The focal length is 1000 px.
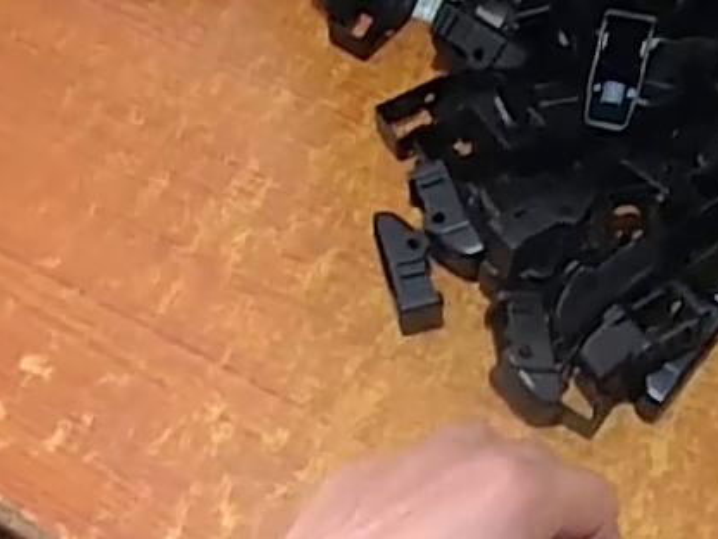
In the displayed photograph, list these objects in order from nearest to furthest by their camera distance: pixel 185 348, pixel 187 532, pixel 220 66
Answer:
pixel 187 532
pixel 185 348
pixel 220 66

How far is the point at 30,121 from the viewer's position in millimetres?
472

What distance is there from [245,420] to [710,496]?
0.178 m

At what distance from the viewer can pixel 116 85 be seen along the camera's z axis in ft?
1.580

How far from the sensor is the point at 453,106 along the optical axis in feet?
1.494

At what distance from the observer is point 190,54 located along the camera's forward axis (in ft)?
1.611

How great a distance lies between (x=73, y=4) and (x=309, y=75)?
0.128 m

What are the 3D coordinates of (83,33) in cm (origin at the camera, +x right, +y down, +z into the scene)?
(-13.5, -11.6, 50.0)

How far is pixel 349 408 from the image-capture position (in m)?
0.391

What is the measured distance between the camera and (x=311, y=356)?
0.403m

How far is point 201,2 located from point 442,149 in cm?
15.3

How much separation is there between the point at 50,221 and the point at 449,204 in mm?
173

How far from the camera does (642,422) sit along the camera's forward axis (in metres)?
0.384

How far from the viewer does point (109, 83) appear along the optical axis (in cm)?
48.2

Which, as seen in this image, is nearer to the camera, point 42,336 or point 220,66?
point 42,336

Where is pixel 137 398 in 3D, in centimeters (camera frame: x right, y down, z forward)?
(-8.6, 5.0, 39.5)

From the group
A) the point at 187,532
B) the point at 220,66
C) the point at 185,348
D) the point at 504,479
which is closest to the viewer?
the point at 504,479

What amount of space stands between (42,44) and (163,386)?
0.199 m

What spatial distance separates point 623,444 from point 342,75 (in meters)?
0.220

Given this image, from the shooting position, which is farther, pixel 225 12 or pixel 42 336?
pixel 225 12

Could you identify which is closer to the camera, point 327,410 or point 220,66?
point 327,410

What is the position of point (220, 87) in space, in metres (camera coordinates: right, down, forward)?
(-0.066, -0.087, 0.479)

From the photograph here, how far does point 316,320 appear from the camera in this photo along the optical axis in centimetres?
41.1
